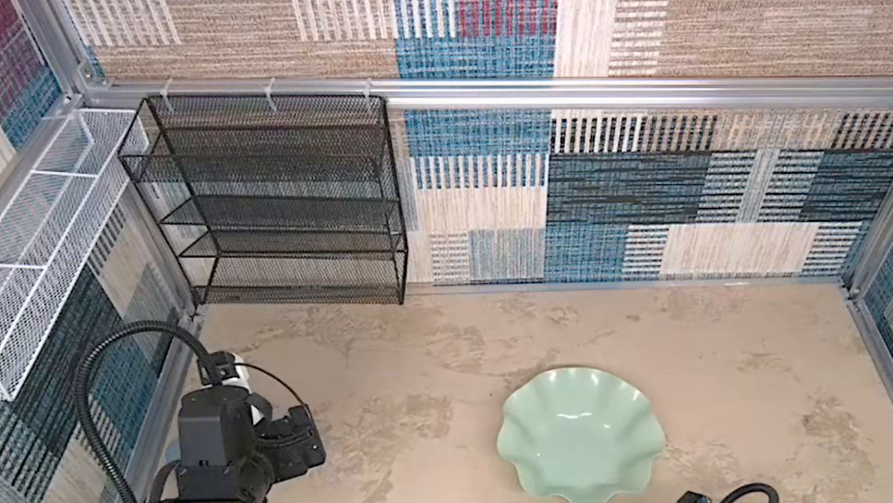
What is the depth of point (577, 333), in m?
1.176
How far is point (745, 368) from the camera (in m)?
1.122
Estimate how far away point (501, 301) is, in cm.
121.8
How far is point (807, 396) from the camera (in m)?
1.085
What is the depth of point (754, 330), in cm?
118.4
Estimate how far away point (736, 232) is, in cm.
120.2
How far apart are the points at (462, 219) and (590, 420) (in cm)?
39.8
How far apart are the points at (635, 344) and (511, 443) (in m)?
0.318
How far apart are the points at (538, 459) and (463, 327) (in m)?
0.290
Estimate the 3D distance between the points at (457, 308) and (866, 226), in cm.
71.1
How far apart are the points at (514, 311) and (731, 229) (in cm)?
39.6
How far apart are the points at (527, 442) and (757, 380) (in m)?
0.396
